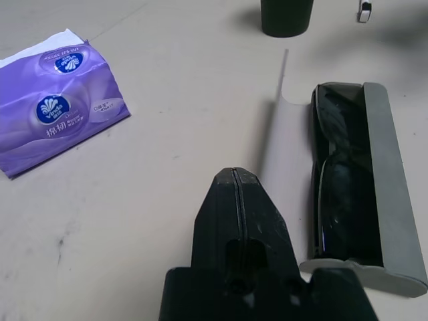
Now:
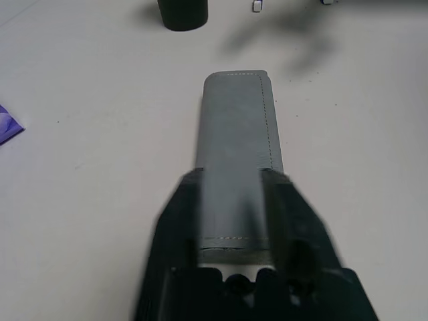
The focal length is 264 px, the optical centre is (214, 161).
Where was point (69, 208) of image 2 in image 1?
[168, 192]
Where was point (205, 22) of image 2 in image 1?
[305, 30]
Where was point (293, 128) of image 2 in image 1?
[407, 147]
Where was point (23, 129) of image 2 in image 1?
[130, 115]
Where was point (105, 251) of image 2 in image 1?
hidden
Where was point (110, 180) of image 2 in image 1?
[207, 172]
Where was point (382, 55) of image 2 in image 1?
out of view
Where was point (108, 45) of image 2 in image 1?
[207, 47]
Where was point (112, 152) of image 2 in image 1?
[209, 146]
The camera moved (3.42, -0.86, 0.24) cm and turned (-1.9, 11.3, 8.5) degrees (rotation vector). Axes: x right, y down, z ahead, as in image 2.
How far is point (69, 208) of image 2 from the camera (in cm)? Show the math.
Match in image 1: (168, 192)
Lens distortion: small
Corrected for the turn = (168, 192) rotated by (1.9, -11.3, -8.5) degrees = (117, 195)
Disparity in x = 117 - 69 = 48 px
Pixels from centre = 117 - 214 = -97 px
Depth = (focal length · move right - pixels from centre · move ahead) / disparity = (264 · 3.42 - (-97) · 0.24) / 48 = (902.88 - (-23.28)) / 48 = 926.16 / 48 = 19.3 cm
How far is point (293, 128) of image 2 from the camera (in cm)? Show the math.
Match in image 1: (407, 147)
Lens distortion: small
Corrected for the turn = (407, 147) rotated by (1.9, -11.3, -8.5) degrees = (333, 118)
Disparity in x = 333 - 293 = 40 px
Pixels from centre = 333 - 214 = 119 px
Depth = (focal length · move right - pixels from centre · move ahead) / disparity = (264 · 3.42 - 119 · 0.24) / 40 = (902.88 - 28.56) / 40 = 874.32 / 40 = 21.9 cm
